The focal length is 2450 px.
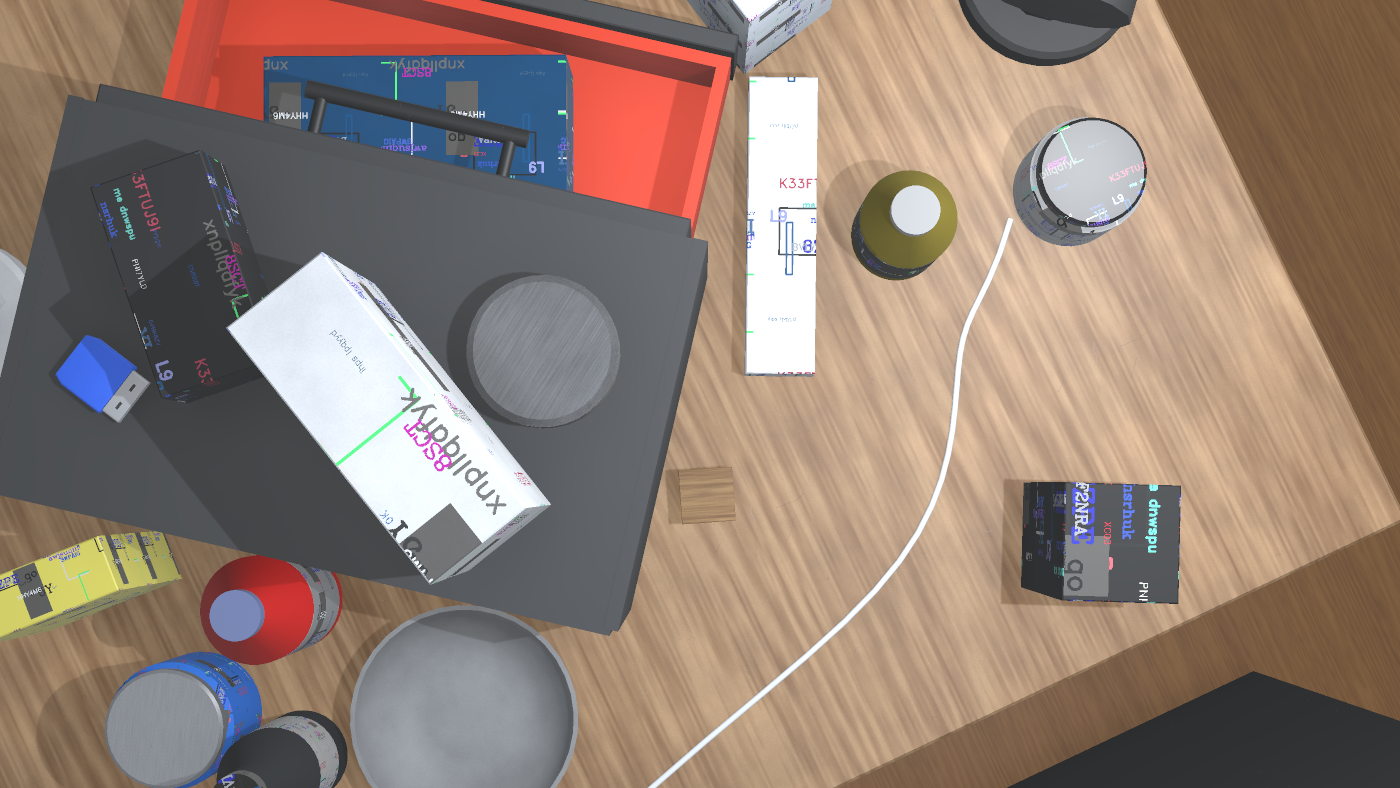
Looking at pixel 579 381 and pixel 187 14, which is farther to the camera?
pixel 187 14

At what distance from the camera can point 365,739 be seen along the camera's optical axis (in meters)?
1.604

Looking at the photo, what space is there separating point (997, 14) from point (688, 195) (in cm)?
24.7

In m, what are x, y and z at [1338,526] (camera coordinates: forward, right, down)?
(1.636, 0.427, 0.089)

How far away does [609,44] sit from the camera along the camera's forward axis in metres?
1.558

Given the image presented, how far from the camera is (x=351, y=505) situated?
139.3 cm

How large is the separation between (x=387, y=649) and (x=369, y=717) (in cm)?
4.7

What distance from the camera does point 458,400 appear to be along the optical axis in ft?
4.326

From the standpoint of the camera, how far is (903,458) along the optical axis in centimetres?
163.8

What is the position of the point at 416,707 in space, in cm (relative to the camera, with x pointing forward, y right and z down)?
(162.8, -18.9, 20.8)

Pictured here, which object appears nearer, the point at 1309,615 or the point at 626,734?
the point at 626,734

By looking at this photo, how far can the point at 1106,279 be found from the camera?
1.642 meters

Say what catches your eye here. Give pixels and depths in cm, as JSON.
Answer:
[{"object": "box", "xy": [781, 226], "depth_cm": 160.4}]

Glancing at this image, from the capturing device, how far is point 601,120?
1.635 m

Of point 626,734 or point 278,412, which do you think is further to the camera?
point 626,734

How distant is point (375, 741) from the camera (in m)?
1.611

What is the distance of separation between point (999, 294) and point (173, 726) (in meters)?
0.606

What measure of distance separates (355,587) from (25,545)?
0.223 meters
